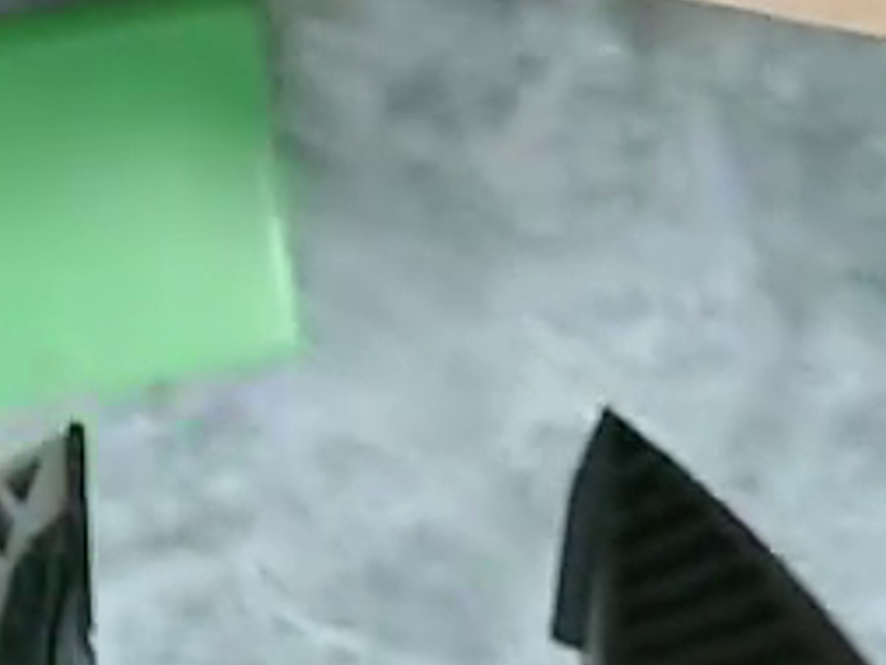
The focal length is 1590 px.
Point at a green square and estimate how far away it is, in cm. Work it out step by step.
Position in the image: (75, 176)
Opposite edges: (45, 14), (121, 388)
Span in pixels = sqrt((121 - 45)^2 + (388 - 14)^2) = 382 px
Actual span: about 3.5 cm
Depth = focal length * actual span / span in pixels = 1590 * 3.5 / 382 = 14.6 cm
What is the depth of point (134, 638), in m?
0.164
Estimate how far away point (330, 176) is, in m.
0.147
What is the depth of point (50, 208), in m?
0.137
